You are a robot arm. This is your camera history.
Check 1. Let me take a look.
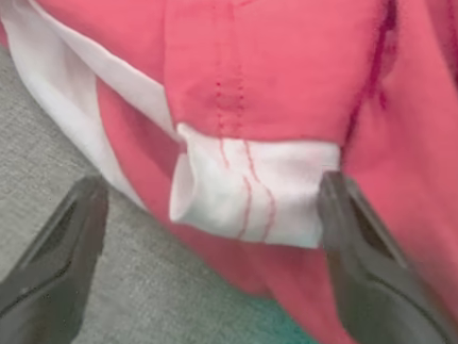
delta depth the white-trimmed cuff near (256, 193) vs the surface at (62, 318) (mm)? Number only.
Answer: 25
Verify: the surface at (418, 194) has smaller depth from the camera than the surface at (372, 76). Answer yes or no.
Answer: yes
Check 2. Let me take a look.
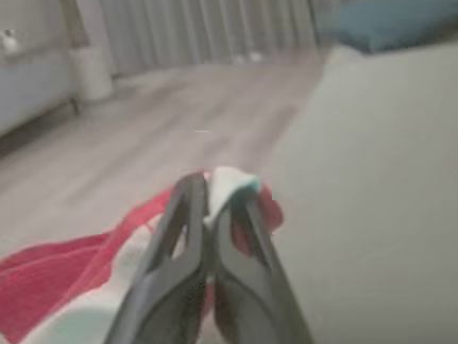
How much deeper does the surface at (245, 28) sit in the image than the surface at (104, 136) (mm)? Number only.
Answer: 1115
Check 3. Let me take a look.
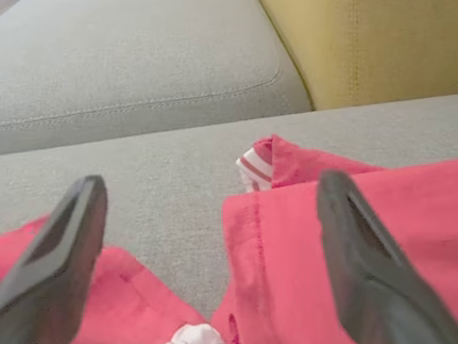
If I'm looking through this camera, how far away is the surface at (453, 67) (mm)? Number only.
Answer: 536
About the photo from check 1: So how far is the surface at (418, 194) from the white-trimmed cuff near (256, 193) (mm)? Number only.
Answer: 32
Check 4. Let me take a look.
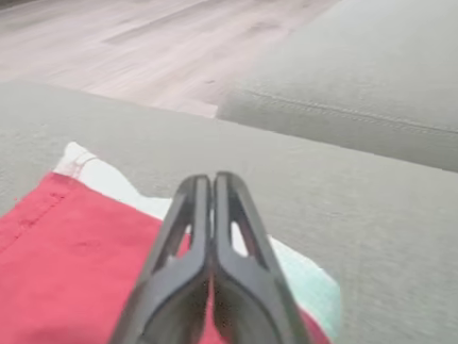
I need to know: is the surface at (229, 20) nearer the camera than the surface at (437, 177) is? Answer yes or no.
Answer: no
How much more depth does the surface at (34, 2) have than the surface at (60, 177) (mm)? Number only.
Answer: 2245
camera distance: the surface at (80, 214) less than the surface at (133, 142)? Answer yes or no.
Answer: yes
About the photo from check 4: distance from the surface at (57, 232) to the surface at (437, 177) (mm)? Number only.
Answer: 276
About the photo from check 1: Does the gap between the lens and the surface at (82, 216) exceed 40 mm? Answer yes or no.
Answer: yes
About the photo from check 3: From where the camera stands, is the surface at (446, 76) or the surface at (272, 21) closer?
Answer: surface at (446, 76)
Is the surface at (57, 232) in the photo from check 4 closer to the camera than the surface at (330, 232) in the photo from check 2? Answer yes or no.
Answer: yes
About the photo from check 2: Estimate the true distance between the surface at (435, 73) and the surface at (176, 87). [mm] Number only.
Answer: 2356
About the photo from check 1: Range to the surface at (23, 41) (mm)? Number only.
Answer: 150
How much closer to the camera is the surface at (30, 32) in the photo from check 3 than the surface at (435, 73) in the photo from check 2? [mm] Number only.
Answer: 340
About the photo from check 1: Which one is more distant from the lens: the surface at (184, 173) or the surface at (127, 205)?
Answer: surface at (127, 205)
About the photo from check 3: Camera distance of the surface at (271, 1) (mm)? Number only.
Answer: 907
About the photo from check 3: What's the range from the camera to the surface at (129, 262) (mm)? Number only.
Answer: 256
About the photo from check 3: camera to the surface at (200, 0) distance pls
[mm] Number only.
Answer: 890
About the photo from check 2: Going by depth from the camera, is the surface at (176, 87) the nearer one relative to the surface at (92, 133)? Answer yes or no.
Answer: no
